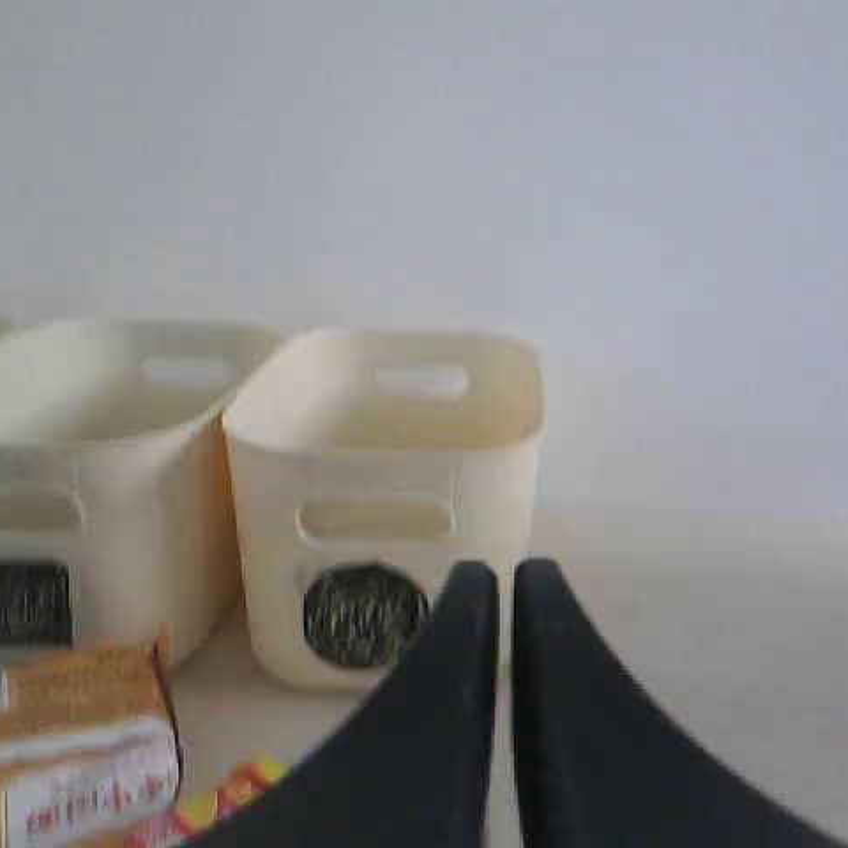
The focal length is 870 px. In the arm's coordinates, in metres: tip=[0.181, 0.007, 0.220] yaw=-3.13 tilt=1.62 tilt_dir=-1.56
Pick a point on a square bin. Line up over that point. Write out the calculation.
Square bin: at (78, 479)
Spot straight below the gripper: below the image
Gap right in the image ≈ -0.209 m
Gap up in the image ≈ 0.291 m
Image right, in the arm's axes = (cos(yaw), sin(yaw)) = (cos(-3.13), sin(-3.13)) = (-1.000, -0.012)
Image up, in the arm's axes = (-sin(yaw), cos(yaw)) = (0.012, -1.000)
Move = gap right × image right + gap up × image up = -0.209 × (-1.000, -0.012) + 0.291 × (0.012, -1.000) = (0.212, -0.288) m
New position = tip + move = (0.181, 0.007) + (0.212, -0.288) = (0.393, -0.281) m
Distance to move = √(0.212² + (-0.288)²) = 0.358 m
Lined up before moving (within 0.02 m)? 0.358 ≥ 0.02, so no
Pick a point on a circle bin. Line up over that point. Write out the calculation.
Circle bin: at (386, 493)
Spot straight below the gripper: below the image
Gap right in the image ≈ -0.060 m
Gap up in the image ≈ 0.296 m
Image right, in the arm's axes = (cos(yaw), sin(yaw)) = (cos(-3.13), sin(-3.13)) = (-1.000, -0.012)
Image up, in the arm's axes = (-sin(yaw), cos(yaw)) = (0.012, -1.000)
Move = gap right × image right + gap up × image up = -0.060 × (-1.000, -0.012) + 0.296 × (0.012, -1.000) = (0.064, -0.295) m
New position = tip + move = (0.181, 0.007) + (0.064, -0.295) = (0.245, -0.288) m
Distance to move = √(0.064² + (-0.295)²) = 0.302 m
Lined up before moving (within 0.02 m)? 0.302 ≥ 0.02, so no
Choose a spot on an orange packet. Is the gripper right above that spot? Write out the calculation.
Orange packet: at (62, 742)
Spot straight below the gripper: below the image
Gap right in the image ≈ -0.181 m
Gap up in the image ≈ 0.198 m
Image right, in the arm's axes = (cos(yaw), sin(yaw)) = (cos(-3.13), sin(-3.13)) = (-1.000, -0.012)
Image up, in the arm's axes = (-sin(yaw), cos(yaw)) = (0.012, -1.000)
Move = gap right × image right + gap up × image up = -0.181 × (-1.000, -0.012) + 0.198 × (0.012, -1.000) = (0.183, -0.196) m
New position = tip + move = (0.181, 0.007) + (0.183, -0.196) = (0.364, -0.189) m
Distance to move = √(0.183² + (-0.196)²) = 0.268 m
Lined up (within 0.02 m)? 0.268 ≥ 0.02, so no
